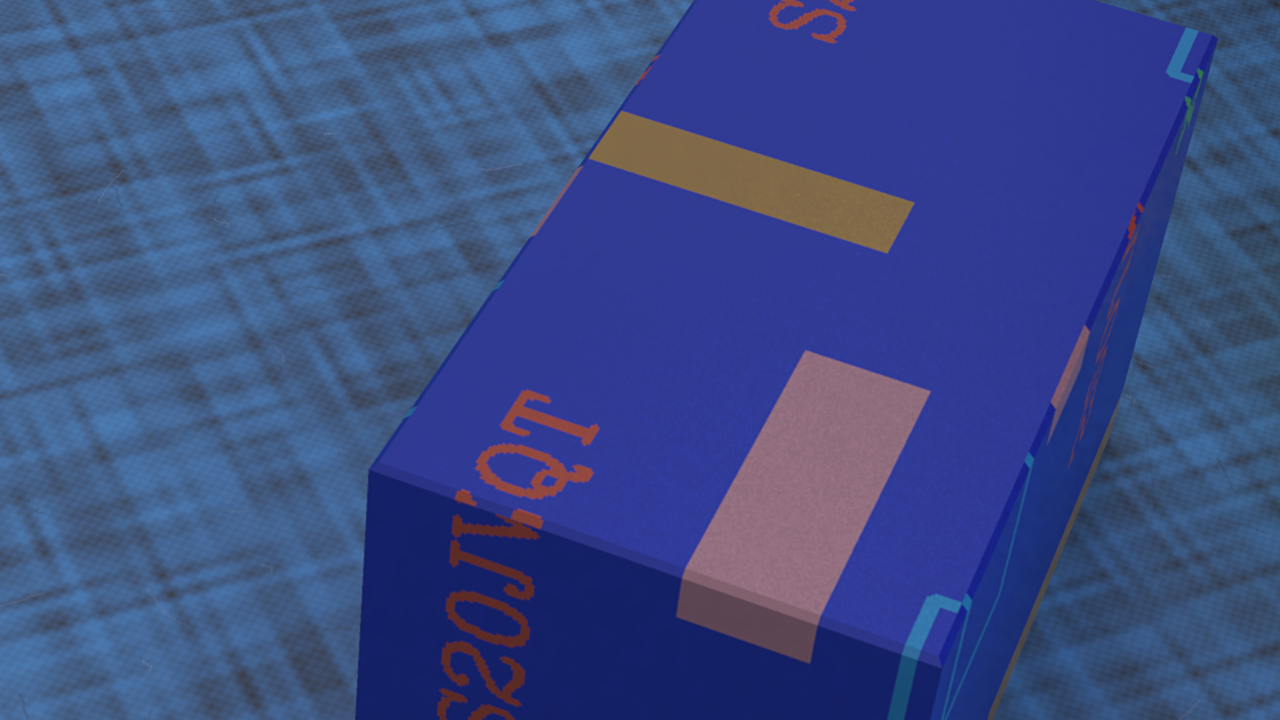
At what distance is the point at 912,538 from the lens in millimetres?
334

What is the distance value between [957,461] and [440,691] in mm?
65

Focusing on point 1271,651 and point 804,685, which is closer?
point 804,685

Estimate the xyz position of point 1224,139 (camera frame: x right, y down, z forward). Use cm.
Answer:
(10.0, -3.8, 52.3)

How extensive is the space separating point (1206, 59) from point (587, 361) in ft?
0.36

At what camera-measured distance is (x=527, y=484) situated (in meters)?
0.33

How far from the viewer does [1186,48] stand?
1.347 feet

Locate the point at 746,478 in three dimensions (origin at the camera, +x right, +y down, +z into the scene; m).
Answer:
(0.012, 0.013, 0.339)

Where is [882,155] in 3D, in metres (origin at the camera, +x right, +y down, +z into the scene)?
(0.031, -0.026, 0.386)

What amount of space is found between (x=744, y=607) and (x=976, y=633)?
0.113 ft

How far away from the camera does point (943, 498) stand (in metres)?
0.34

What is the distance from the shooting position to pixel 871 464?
0.34 m

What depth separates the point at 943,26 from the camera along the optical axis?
409 mm

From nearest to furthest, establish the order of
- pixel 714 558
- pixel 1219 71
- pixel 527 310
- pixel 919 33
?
pixel 714 558
pixel 527 310
pixel 919 33
pixel 1219 71

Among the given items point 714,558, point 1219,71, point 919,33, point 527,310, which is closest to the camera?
point 714,558

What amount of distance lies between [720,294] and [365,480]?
9.5 centimetres

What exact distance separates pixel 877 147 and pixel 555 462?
74 mm

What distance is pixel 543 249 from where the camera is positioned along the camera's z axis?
1.198 ft

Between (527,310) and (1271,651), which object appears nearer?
(527,310)

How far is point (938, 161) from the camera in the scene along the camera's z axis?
1.267ft

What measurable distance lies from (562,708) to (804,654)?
3.4 centimetres

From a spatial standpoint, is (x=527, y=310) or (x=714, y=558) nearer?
(x=714, y=558)

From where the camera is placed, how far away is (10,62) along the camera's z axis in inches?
19.91
